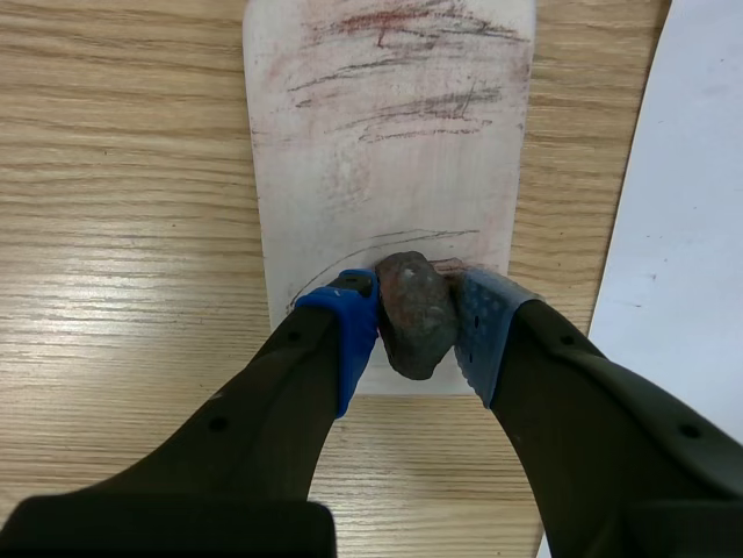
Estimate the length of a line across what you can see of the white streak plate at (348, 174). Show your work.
Physical size ~ 5.7 cm
Edge pixels: (254, 163), (518, 163)
Size in the image = 518 - 254 = 264 px
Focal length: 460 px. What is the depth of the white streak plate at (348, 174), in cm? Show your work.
Depth = focal length * physical size / size in the image = 460 * 5.7 / 264 = 9.9 cm
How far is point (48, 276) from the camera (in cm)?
13.0
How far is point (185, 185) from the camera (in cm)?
11.7
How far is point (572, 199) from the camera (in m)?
0.114
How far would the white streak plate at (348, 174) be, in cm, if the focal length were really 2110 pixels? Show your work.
Depth = focal length * physical size / size in the image = 2110 * 5.7 / 264 = 45.6 cm
